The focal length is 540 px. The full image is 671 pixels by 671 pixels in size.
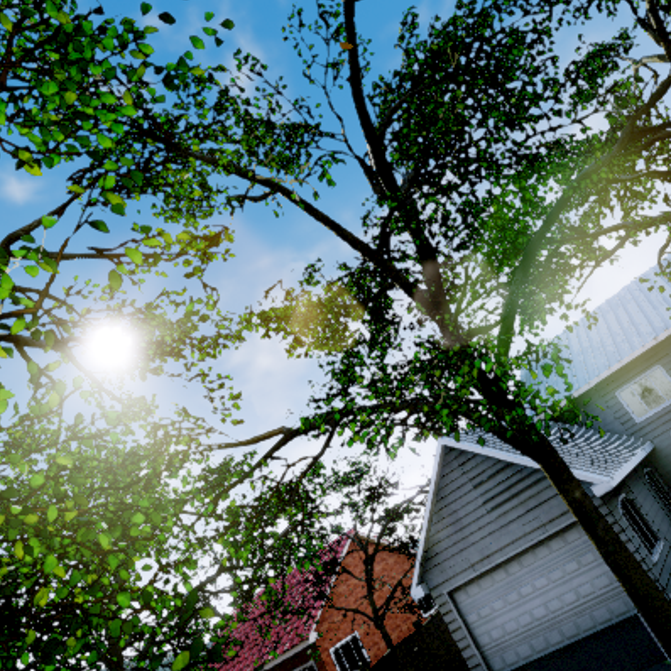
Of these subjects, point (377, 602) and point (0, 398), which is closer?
point (0, 398)

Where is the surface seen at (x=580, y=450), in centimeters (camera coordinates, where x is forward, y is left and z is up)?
(1660, -779, -360)

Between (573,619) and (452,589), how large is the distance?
3.43 metres

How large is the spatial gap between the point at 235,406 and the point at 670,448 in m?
17.8

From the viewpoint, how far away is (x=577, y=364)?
2257 cm

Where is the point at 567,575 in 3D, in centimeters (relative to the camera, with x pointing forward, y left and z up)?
(1410, -618, -631)

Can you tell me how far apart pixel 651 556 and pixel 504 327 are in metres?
8.02

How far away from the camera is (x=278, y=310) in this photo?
13.0 meters

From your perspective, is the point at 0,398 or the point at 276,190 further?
the point at 276,190

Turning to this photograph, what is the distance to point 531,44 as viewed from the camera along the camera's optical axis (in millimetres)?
12113

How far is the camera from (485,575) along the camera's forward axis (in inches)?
610

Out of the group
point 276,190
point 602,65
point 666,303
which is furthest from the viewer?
point 666,303

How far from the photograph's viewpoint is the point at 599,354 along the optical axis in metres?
21.7

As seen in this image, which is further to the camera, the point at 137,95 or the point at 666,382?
the point at 666,382

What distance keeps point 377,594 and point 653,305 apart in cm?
1907

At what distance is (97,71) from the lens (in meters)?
4.17

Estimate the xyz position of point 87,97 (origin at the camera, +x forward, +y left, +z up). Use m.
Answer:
(4.14, 1.83, 1.79)

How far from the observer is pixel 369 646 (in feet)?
83.4

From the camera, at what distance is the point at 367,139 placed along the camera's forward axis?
10.1 m

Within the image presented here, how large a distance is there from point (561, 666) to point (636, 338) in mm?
12291

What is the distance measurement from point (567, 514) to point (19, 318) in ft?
46.7

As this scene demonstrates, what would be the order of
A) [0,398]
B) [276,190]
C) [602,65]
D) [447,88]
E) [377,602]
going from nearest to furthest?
1. [0,398]
2. [276,190]
3. [447,88]
4. [602,65]
5. [377,602]

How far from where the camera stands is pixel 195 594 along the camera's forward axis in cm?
382
